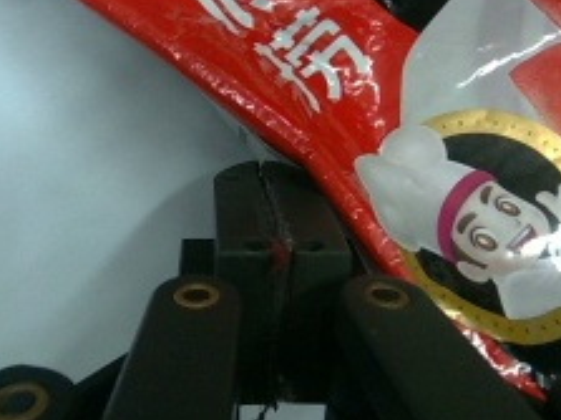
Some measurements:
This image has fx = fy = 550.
Operator: Which one is less deep in the scene, pixel column 177, row 46 or pixel column 51, row 308?
Robot: Pixel column 177, row 46
Operator: Give the depth of pixel column 245, row 91 relative to the camera.
Robot: Roughly 85 mm
Operator: Depth of pixel column 303, row 194 from the viewer?
Robot: Roughly 90 mm
Operator: Distance of pixel column 423, row 272 from the lens?
Robot: Roughly 87 mm
Operator: What is the Euclidean distance between pixel column 51, row 308 and pixel column 245, row 91?
Robot: Roughly 63 mm
Operator: Looking at this photo, what's the depth of pixel column 11, row 210?
Robot: Roughly 113 mm
Operator: What's the 3D distance pixel column 303, row 194 to pixel column 177, row 46?
Robot: Roughly 31 mm
Operator: Where along the depth axis is pixel column 74, row 262, counting from the camera?
Robot: Roughly 112 mm
